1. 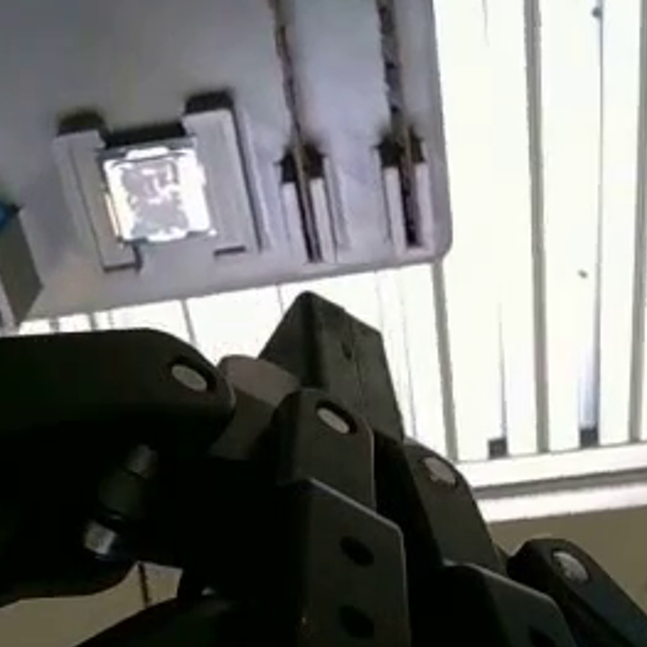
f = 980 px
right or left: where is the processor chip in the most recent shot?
Left.
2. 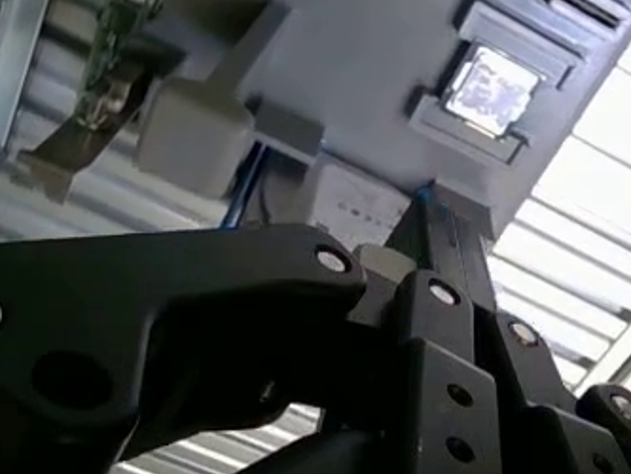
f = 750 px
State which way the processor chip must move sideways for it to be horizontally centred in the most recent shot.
Left.
